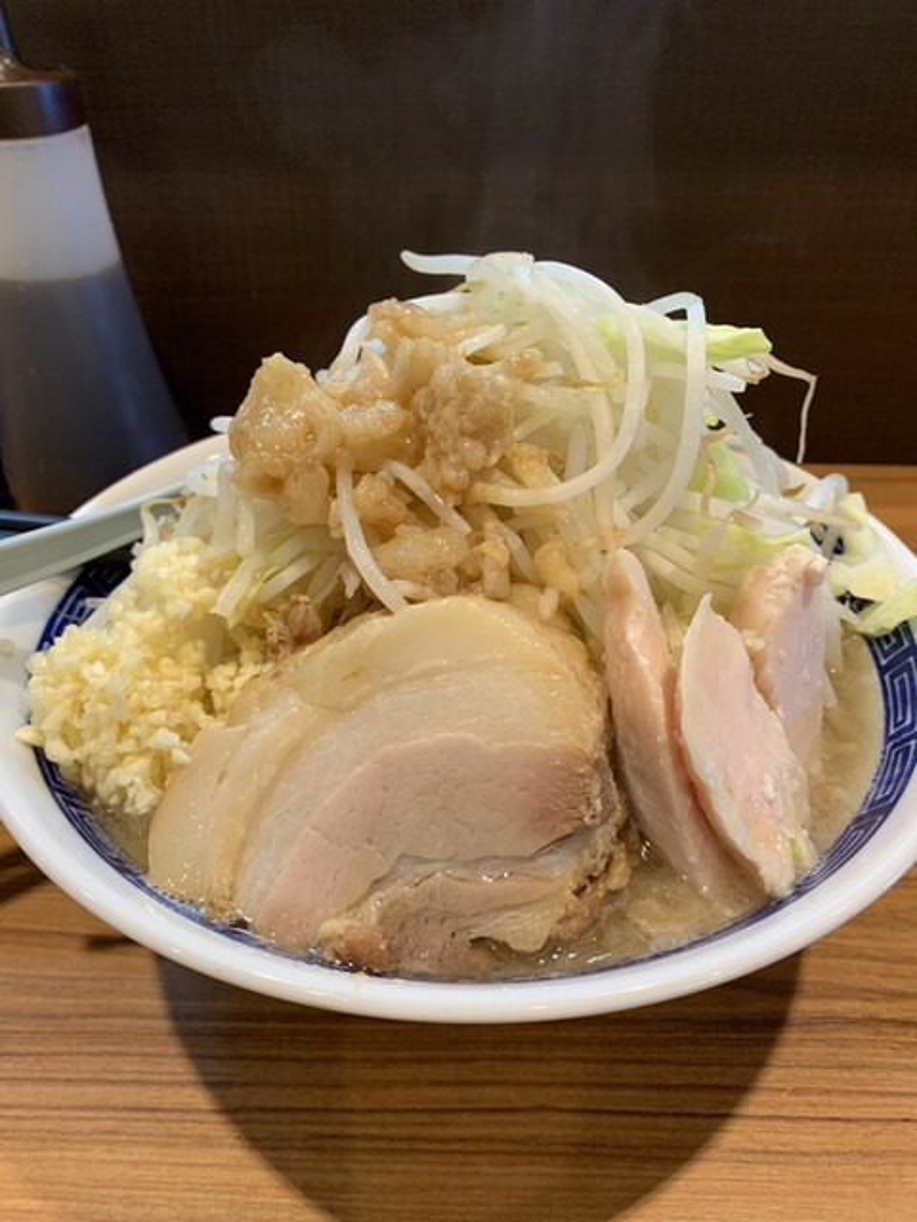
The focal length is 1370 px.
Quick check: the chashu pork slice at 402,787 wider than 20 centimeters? No.
